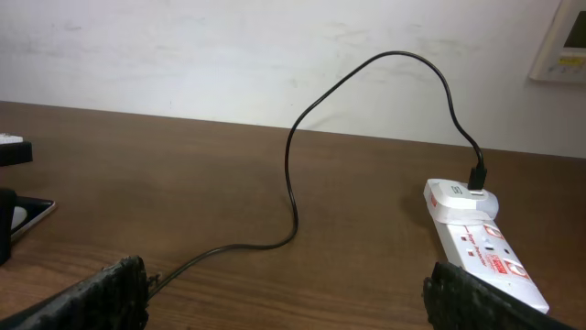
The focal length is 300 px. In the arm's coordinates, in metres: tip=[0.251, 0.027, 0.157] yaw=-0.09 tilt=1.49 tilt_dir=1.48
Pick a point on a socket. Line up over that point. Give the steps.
Socket: at (476, 239)
Going straight down, the gripper lands: below the image
Error right in the image ≈ 0.207 m
Error up in the image ≈ 0.177 m
Image right, in the arm's axes = (cos(yaw), sin(yaw)) = (cos(-0.09), sin(-0.09)) = (0.996, -0.090)
Image up, in the arm's axes = (-sin(yaw), cos(yaw)) = (0.090, 0.996)
Move = error right × image right + error up × image up = 0.207 × (0.996, -0.090) + 0.177 × (0.090, 0.996) = (0.222, 0.158) m
Goal = tip + move = (0.251, 0.027) + (0.222, 0.158) = (0.473, 0.185) m
Length of the move = √(0.222² + 0.158²) = 0.272 m
Lined up to begin with (within 0.02 m)? 0.272 ≥ 0.02, so no
